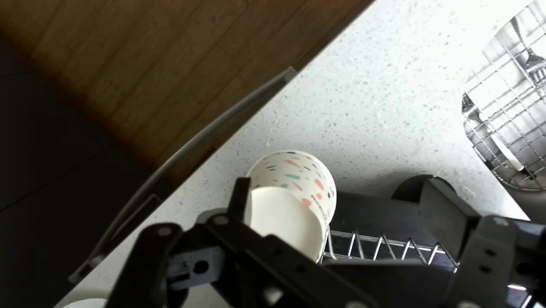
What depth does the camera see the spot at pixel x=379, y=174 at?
36.8 centimetres

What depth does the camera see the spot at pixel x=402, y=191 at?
35.2 centimetres

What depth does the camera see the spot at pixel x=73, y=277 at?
63.3 centimetres

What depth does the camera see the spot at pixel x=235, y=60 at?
126.9 centimetres

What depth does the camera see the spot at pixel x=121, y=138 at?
148.3 centimetres

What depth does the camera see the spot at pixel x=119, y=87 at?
138.6 centimetres

